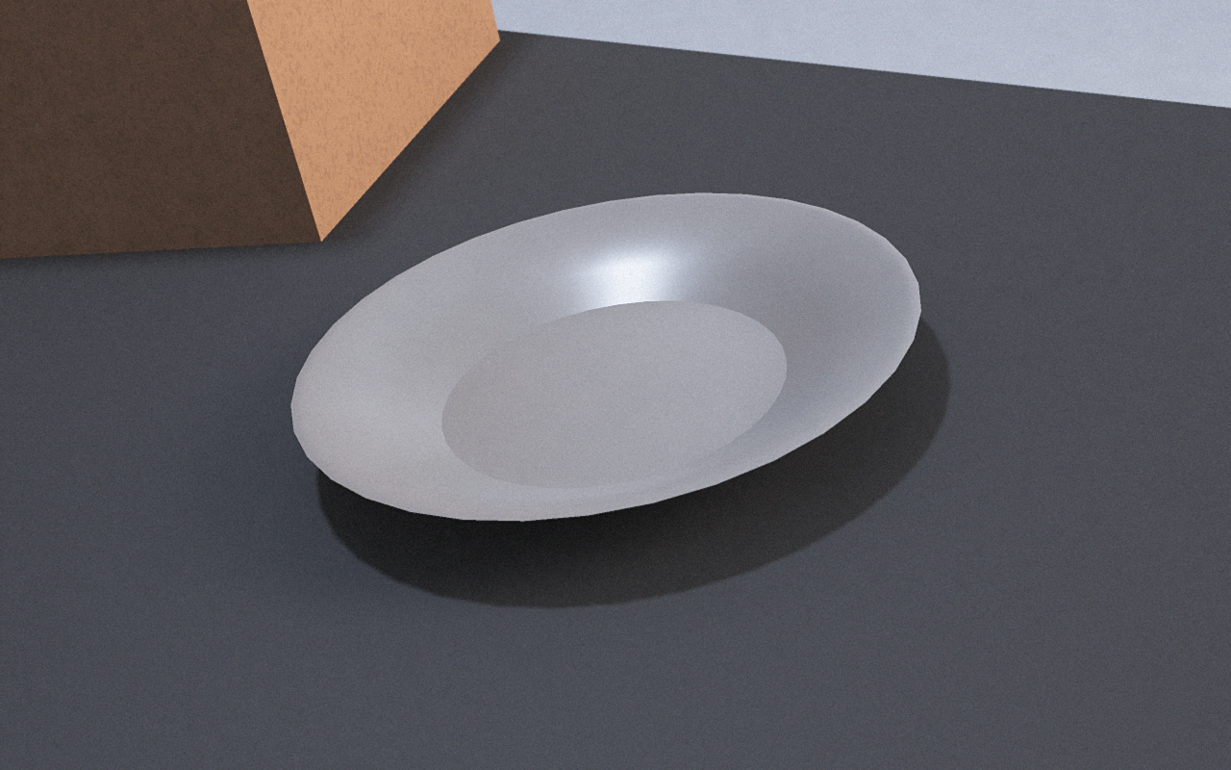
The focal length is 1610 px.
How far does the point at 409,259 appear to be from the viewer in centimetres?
54.7

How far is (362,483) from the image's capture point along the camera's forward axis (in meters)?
0.389

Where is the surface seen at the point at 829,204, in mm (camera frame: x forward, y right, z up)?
(523, 69, 59)

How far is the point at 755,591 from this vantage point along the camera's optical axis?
35.9 cm

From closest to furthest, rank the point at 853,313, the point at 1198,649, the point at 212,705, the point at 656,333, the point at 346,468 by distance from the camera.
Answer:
1. the point at 1198,649
2. the point at 212,705
3. the point at 346,468
4. the point at 853,313
5. the point at 656,333

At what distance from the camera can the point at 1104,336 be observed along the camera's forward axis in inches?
16.66

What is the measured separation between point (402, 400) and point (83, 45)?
0.679 ft

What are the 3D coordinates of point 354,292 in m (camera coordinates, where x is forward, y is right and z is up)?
(0.533, -0.086, 0.031)

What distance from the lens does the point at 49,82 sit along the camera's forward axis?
1.865 ft

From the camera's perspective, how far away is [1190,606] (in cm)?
32.9

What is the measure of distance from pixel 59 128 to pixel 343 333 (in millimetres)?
185

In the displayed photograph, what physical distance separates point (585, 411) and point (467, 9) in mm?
324

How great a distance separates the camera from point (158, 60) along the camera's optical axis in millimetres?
552

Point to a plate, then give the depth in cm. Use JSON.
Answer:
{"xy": [606, 356], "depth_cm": 45.5}

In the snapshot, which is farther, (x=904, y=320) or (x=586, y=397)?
(x=586, y=397)

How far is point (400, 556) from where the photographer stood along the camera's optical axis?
39.7 cm

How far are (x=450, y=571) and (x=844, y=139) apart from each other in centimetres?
25.2

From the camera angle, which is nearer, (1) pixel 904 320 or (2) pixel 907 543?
(2) pixel 907 543
